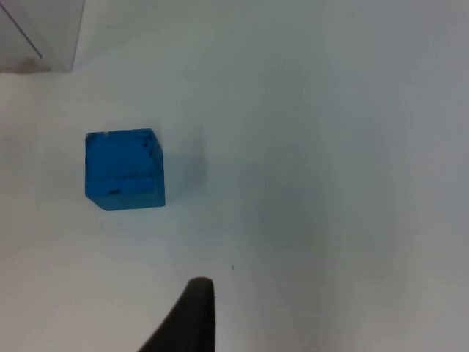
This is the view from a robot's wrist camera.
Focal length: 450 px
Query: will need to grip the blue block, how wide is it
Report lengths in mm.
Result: 61 millimeters
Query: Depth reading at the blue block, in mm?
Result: 327 millimeters
